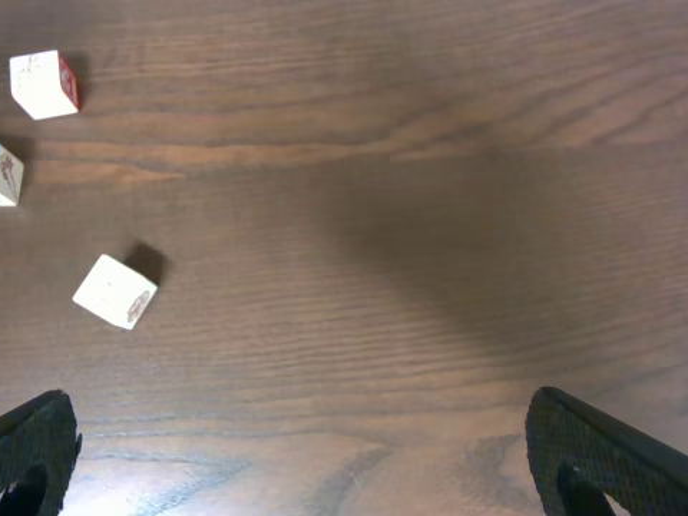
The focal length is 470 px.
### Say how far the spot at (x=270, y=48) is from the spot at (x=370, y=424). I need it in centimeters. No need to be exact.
That's roughly 26 cm.

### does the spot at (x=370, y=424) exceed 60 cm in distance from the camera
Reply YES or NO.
NO

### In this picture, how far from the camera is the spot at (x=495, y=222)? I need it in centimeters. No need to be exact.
Approximately 32 cm.

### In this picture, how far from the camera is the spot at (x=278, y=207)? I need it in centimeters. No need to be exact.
The depth is 30 cm.

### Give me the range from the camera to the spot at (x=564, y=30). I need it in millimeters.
Roughly 364 mm.

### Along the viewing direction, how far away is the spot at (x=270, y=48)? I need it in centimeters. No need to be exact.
The depth is 33 cm.

